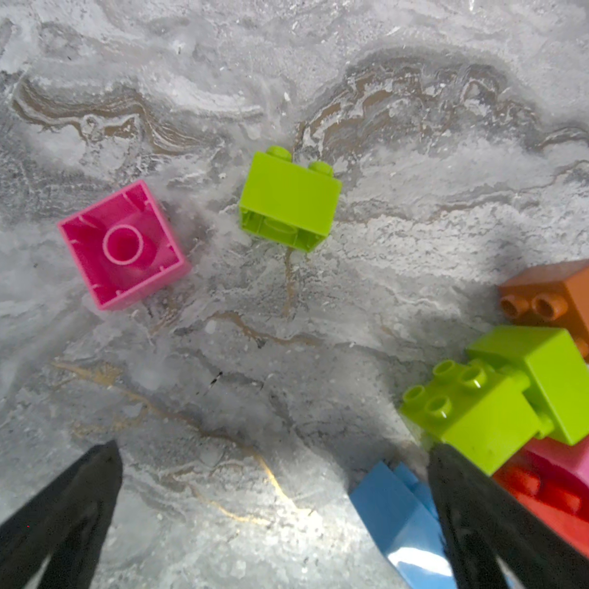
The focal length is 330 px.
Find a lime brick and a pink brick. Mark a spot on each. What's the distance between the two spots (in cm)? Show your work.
Lime brick: at (288, 195), depth ≈ 11.1 cm
Pink brick: at (128, 256), depth ≈ 11.9 cm
Gap across the image ≈ 6.0 cm
Depth gap = 11.9 - 11.1 = 0.8 cm
Total distance = √(gap across the image² + depth gap²) = √(6.0² + 0.8²) = 6.1 cm
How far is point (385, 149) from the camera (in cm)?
15.0
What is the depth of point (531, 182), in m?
0.15
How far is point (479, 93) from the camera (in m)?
0.16
